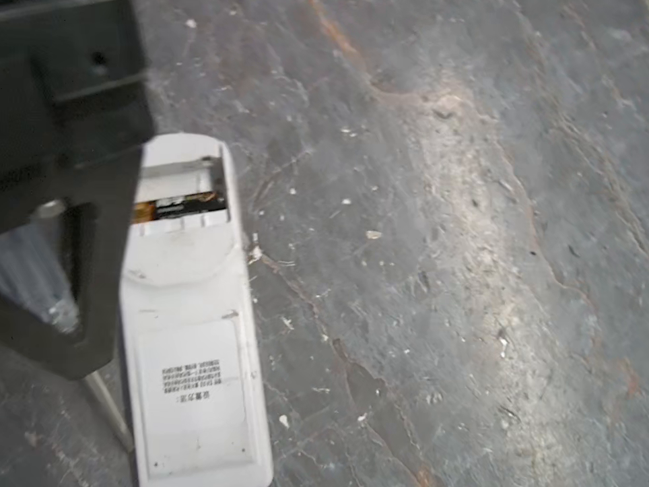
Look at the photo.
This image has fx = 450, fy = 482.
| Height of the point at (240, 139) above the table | 0.0 cm |
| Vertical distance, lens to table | 20.7 cm |
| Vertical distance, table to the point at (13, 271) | 8.5 cm |
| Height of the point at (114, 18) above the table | 13.7 cm |
